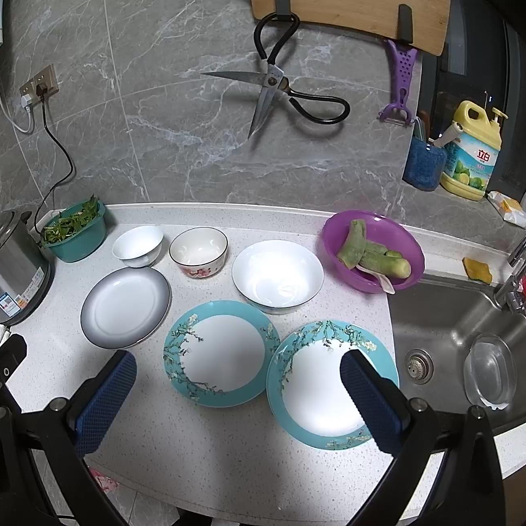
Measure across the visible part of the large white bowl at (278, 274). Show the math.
True size ≈ 16.3 cm
Edge pixels: (238, 254), (316, 293)
Apparent size = sqrt((316 - 238)^2 + (293 - 254)^2) = 87 px
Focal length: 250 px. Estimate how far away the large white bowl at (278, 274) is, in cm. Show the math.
Distance = focal length * true size / apparent size = 250 * 16.3 / 87 = 46.8 cm
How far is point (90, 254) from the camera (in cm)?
56.5
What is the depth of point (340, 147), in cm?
38.5
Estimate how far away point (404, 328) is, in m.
0.565
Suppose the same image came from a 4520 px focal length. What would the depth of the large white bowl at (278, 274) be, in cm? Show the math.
Distance = focal length * true size / apparent size = 4520 * 16.3 / 87 = 846.9 cm
